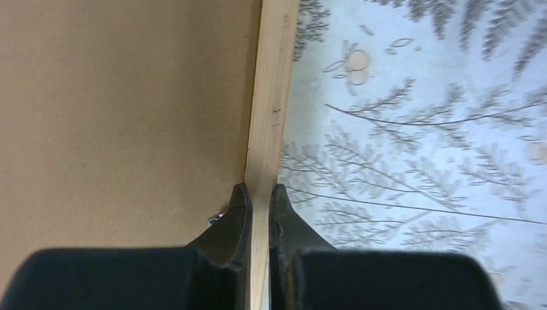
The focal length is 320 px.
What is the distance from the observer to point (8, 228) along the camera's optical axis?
166 mm

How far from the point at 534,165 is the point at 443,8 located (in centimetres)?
9.6

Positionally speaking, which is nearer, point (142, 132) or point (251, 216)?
point (251, 216)

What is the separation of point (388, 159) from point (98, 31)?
0.155 m

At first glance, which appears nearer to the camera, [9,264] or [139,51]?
[139,51]

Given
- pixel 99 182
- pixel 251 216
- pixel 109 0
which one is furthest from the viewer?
pixel 99 182

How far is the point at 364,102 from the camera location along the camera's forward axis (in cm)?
15.7

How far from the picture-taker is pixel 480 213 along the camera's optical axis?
17.4 centimetres

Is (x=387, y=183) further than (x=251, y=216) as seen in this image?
Yes

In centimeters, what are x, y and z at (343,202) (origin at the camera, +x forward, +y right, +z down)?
(17.0, 3.7, 2.5)

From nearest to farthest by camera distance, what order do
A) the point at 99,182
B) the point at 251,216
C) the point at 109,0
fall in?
the point at 251,216
the point at 109,0
the point at 99,182

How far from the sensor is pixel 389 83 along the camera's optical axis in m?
0.155

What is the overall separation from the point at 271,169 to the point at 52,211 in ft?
0.401

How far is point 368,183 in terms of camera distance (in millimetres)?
168

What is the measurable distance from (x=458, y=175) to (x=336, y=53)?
0.299ft

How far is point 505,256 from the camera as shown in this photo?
182mm

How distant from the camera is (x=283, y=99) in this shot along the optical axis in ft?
0.453

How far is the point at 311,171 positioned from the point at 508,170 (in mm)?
104

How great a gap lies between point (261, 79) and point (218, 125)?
34mm

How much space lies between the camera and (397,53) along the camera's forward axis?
15.1 centimetres

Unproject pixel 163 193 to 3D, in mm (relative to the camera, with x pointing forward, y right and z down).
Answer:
(164, -58, 20)

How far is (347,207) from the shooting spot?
171 millimetres

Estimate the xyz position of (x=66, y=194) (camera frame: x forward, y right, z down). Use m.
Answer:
(0.162, -0.109, 0.021)
